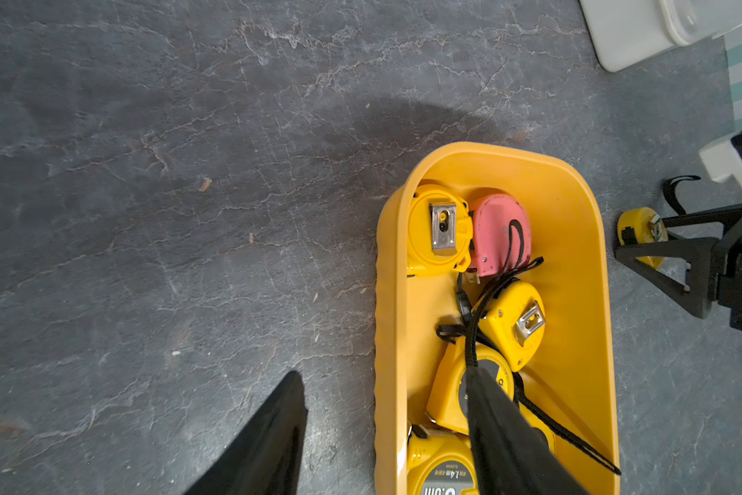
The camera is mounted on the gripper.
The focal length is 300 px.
Taken left-right from the claw, the yellow tape measure at pixel (x=637, y=235) is located 26.3 cm right.
The yellow tape measure at pixel (x=637, y=235) lies ahead of the gripper tips, along the gripper axis, by 20.3 cm.
